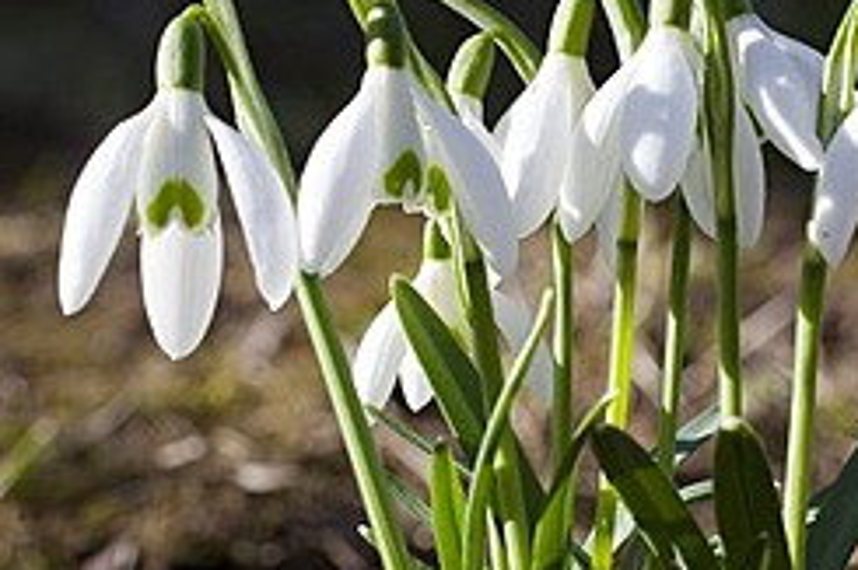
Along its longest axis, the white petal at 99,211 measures 2.5 cm.
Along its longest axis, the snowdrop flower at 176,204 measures 3.8 cm.
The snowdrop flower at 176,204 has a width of 2.5 cm.
